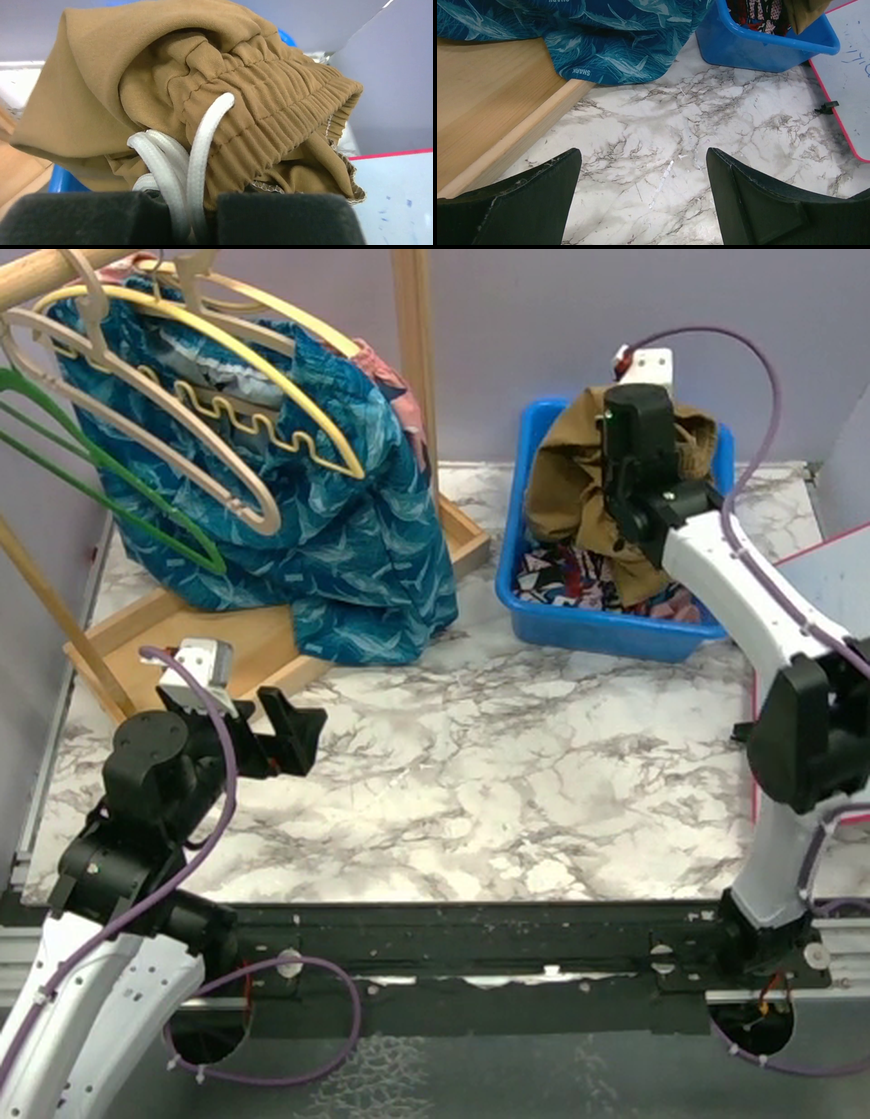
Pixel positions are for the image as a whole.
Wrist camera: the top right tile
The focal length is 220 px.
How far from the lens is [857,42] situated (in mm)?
552

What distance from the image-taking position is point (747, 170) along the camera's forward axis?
0.329 feet

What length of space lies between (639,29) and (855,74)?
0.56 meters

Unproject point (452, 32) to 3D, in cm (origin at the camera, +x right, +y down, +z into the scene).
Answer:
(-28.3, -12.8, 30.4)

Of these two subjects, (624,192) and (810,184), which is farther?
(810,184)

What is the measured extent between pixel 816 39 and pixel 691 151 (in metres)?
0.42

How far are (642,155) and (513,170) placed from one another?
0.18 metres

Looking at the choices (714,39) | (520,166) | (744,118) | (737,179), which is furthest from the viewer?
(744,118)

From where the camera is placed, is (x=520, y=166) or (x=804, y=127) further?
(x=804, y=127)

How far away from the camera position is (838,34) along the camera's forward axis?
1.909 feet

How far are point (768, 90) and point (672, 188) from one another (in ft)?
1.17

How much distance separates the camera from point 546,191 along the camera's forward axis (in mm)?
100

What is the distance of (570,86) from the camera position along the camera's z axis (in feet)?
1.03

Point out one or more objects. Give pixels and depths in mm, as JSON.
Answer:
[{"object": "marble table", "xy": [723, 128], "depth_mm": 444}, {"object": "teal shorts", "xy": [606, 56], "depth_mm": 344}]

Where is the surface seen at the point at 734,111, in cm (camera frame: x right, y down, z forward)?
(16.9, -2.8, 47.1)

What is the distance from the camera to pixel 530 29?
14.08 inches

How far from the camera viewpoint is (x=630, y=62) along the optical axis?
373 mm

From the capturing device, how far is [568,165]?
0.12 metres
